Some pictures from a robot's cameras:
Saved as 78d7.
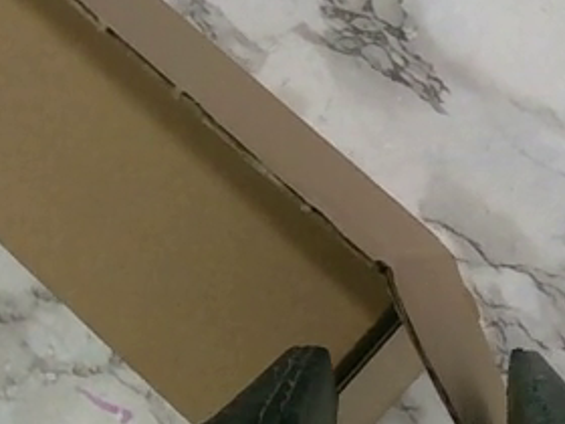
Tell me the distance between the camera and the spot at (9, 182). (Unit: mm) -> approximately 197 millimetres
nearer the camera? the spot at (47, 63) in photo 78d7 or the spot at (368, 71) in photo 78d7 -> the spot at (47, 63) in photo 78d7
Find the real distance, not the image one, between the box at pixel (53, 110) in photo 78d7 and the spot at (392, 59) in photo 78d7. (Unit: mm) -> approximately 208 millimetres
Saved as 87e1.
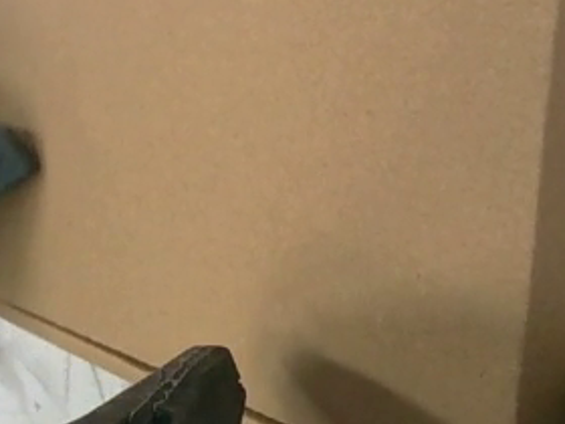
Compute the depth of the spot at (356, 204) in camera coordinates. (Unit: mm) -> approximately 146 millimetres
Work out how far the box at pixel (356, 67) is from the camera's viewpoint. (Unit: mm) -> approximately 145 millimetres
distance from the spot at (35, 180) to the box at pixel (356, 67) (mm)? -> approximately 110 millimetres
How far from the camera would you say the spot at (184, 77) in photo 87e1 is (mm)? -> approximately 180 millimetres
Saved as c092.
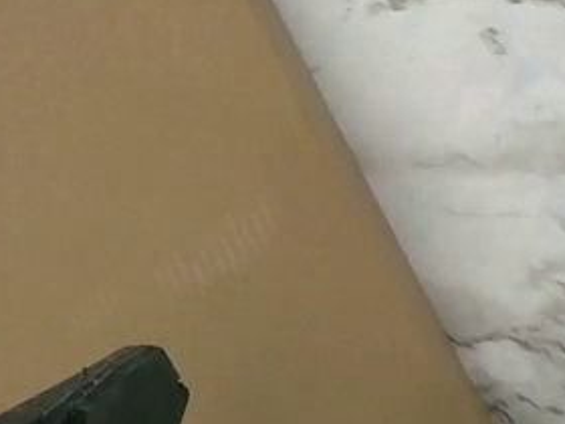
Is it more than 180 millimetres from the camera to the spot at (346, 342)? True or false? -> true
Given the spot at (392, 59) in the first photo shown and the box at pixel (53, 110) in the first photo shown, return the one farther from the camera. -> the spot at (392, 59) in the first photo shown
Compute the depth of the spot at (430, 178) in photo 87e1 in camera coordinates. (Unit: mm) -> approximately 134 millimetres
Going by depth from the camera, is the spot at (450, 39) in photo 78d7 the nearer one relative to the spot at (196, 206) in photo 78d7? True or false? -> false
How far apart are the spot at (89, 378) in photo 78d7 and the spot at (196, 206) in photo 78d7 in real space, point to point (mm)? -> approximately 214 millimetres
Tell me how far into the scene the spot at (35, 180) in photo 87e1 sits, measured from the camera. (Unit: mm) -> approximately 228 millimetres
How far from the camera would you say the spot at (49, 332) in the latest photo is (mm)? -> approximately 287 millimetres
